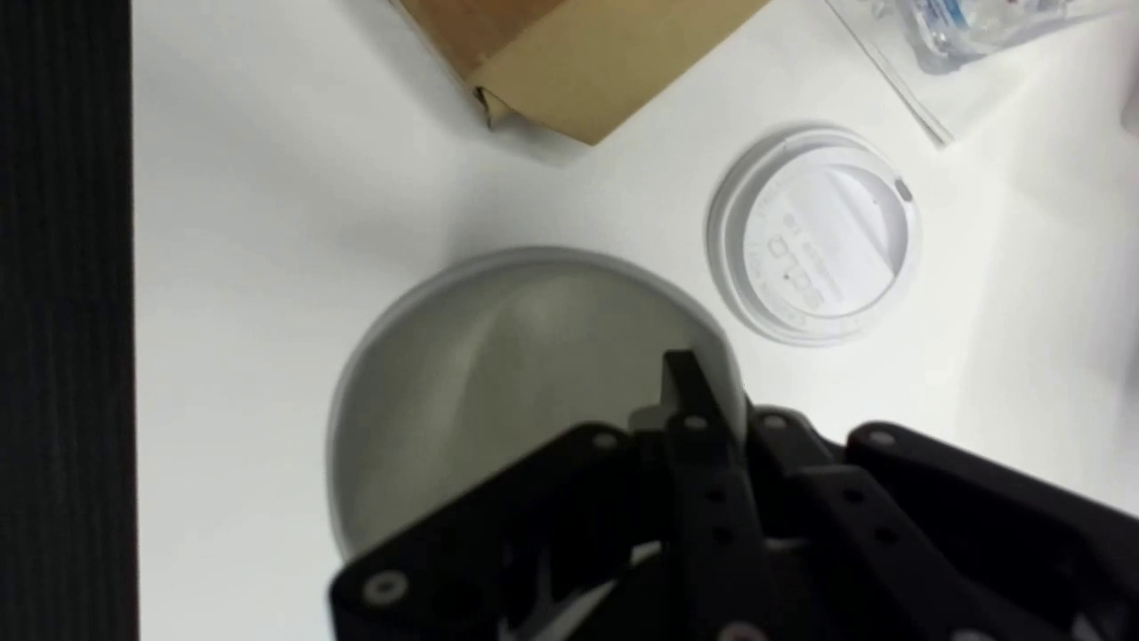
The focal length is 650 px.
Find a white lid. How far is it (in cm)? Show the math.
Location: (819, 235)
Opposite edges: (742, 322), (874, 151)
Size in pixels = sqrt((874 - 742)**2 + (322 - 151)**2) = 216 px
Actual size ~ 8.6 cm
Distance from the camera = focal length * actual size / size in pixels = 650 * 8.6 / 216 = 25.9 cm
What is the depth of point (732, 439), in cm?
12.1
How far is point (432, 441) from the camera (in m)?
0.18
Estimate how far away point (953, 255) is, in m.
0.29
